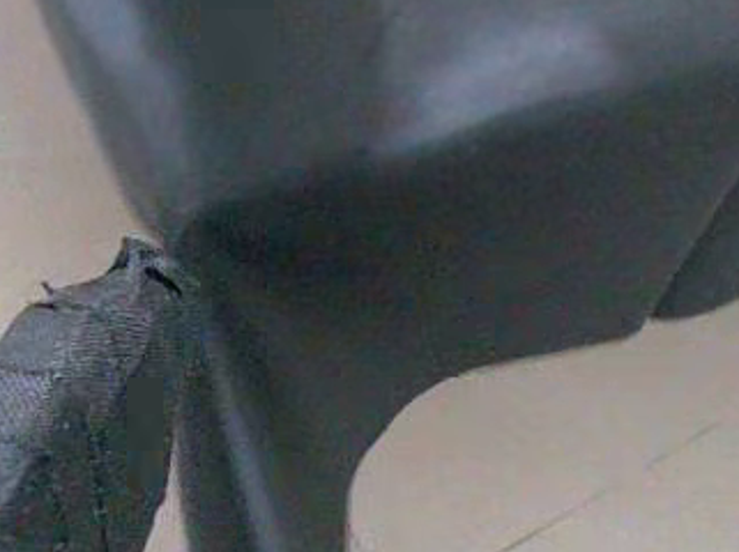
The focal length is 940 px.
### From where this photo was taken, how far away is the spot at pixel (249, 152)? No need to be exact. Spell it out.
One hundred sixty-five millimetres.

### Please tell me the depth of the spot at pixel (353, 219) as seen from the camera. No need to be exact. Spell it out.
One hundred seventy-seven millimetres.

### Please compare the spot at pixel (148, 277) and the spot at pixel (376, 196) and say which is nearer to the camera.
The spot at pixel (148, 277).

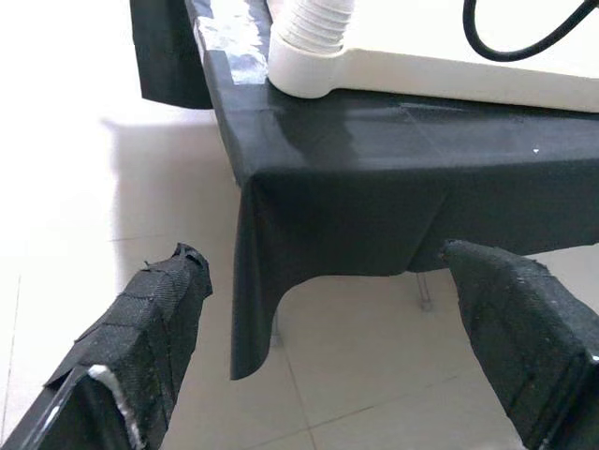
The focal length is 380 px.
### From where this photo was taken, how far away is the ribbed socket at pixel (310, 37)? No need to be exact. Spell it out.
Two hundred forty-six millimetres.

### Please tell me the depth of the spot at pixel (416, 264) as seen from the camera. No need to be exact. Spell it out.
Three hundred forty-two millimetres.

### Please compare the spot at pixel (158, 329) and the spot at pixel (482, 103) and say which is nearer to the camera.
The spot at pixel (158, 329).

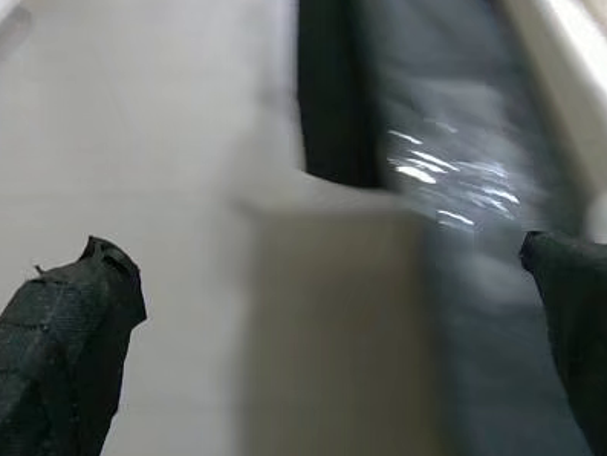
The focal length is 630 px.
### From where this photo was taken, how far away is the spot at pixel (581, 357)? No need to be exact. Spell it out.
Eighty-seven millimetres.

### Please tell me the depth of the counter at pixel (404, 71) as seen from the camera. No need to be exact. Spell it out.
Three hundred fifty-two millimetres.

### Please compare the spot at pixel (444, 146) and the spot at pixel (454, 308) and say which is nearer to the camera.
The spot at pixel (454, 308).

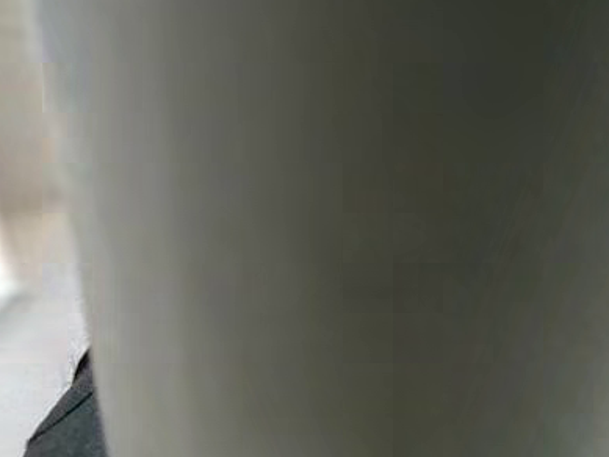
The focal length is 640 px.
### From where this photo was taken, how far away is the spot at pixel (146, 320)? No need to be exact. Spell it out.
Fifty-five millimetres.

### Please tell me the depth of the leg at pixel (368, 223) as seen from the camera. No need to be exact. Spell it out.
Forty-seven millimetres.

